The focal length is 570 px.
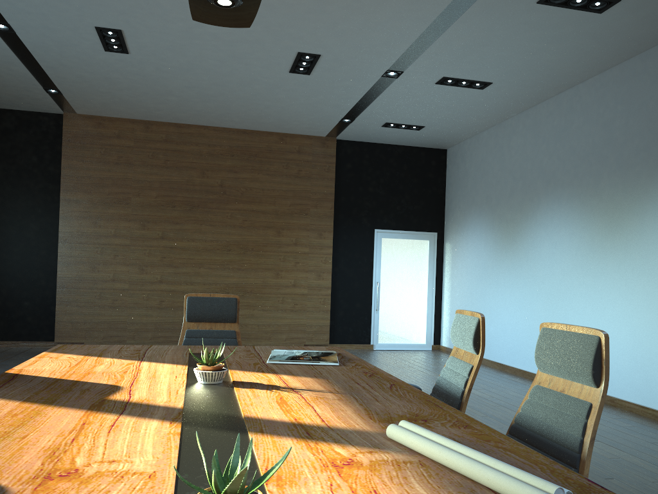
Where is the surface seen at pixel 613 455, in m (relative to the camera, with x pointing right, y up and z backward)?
(2.15, -1.38, -4.31)

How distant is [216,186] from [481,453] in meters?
8.60

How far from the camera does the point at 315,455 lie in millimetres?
1512

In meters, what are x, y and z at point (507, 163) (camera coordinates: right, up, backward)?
(2.64, 1.63, -8.44)

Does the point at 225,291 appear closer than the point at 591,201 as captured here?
No

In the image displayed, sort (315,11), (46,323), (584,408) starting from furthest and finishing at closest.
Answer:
1. (46,323)
2. (315,11)
3. (584,408)

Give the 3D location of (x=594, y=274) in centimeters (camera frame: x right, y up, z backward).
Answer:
(303, -1, -650)

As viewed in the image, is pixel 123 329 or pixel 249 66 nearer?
pixel 249 66

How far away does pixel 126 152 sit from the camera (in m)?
9.17

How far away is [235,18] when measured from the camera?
2.87 meters

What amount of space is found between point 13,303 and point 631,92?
8.94m

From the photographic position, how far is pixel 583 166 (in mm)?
6755

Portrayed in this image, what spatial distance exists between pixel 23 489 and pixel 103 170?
8668mm

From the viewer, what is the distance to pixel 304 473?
4.50 ft

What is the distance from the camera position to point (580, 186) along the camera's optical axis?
6.79 meters

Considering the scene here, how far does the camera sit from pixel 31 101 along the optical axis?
844 centimetres

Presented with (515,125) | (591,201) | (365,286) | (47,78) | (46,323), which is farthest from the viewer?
(365,286)

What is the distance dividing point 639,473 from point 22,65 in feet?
25.2

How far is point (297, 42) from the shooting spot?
5.96 m

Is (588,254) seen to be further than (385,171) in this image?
No

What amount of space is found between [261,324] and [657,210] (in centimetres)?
614

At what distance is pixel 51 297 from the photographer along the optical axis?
355 inches

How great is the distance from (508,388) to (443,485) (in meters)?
5.97
